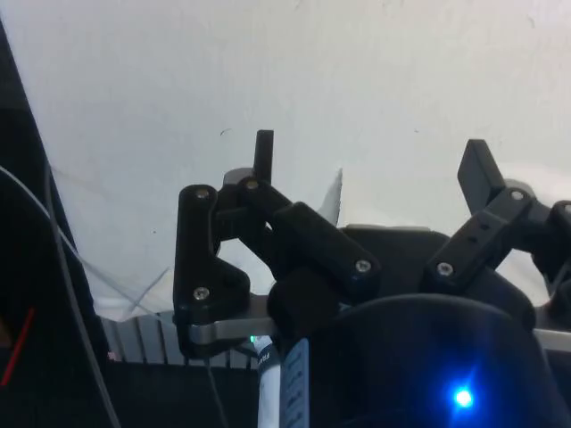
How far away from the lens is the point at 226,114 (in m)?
0.630

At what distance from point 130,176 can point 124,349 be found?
44.8 cm

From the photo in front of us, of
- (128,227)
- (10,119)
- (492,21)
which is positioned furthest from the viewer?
(128,227)

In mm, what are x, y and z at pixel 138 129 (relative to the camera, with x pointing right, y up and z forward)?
(-177, 112, 650)

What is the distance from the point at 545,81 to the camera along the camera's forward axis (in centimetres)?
58.4

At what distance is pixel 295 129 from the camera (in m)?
0.641

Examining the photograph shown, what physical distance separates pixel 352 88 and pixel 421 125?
9.5 cm

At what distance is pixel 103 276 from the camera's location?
33.92 inches

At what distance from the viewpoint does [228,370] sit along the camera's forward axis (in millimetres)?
1068

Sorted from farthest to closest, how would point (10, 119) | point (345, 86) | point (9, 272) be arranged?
point (9, 272), point (10, 119), point (345, 86)

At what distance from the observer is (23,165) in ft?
2.468

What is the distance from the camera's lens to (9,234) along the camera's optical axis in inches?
37.21

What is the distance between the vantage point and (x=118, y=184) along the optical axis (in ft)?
2.352

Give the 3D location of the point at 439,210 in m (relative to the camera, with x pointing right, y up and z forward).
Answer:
(0.203, 0.017, 0.725)

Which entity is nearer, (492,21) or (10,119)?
(492,21)

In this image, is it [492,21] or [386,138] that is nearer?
[492,21]

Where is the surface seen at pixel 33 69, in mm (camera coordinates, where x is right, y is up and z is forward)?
(-277, 168, 597)

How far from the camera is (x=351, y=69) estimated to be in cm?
58.1

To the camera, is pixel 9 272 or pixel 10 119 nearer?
pixel 10 119

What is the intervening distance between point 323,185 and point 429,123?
0.502ft

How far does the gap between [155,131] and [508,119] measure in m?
0.410

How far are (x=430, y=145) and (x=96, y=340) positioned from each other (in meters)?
0.696

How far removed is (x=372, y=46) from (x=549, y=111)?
0.218m
